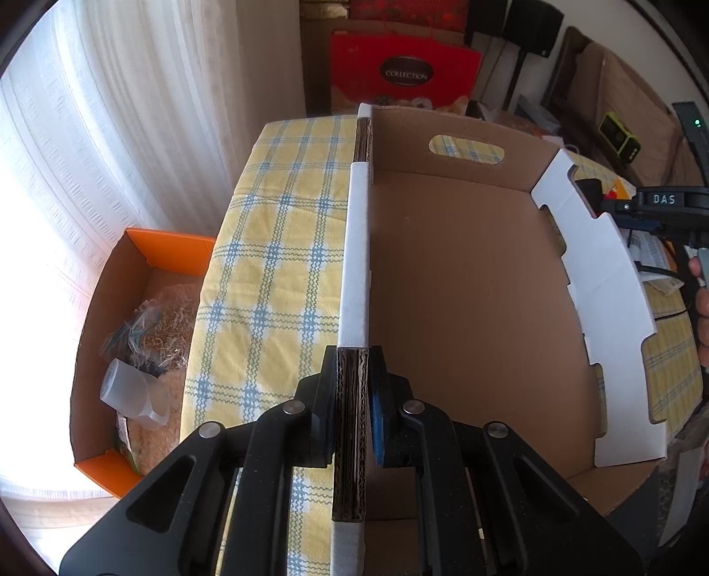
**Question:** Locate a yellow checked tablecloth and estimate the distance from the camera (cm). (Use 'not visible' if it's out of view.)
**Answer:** (274, 275), 16.8 centimetres

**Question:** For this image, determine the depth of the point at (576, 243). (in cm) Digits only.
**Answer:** 16.1

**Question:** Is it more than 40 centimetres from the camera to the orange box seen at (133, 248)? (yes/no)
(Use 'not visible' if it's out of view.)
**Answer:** no

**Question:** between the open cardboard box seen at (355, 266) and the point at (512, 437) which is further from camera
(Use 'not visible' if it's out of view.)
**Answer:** open cardboard box seen at (355, 266)

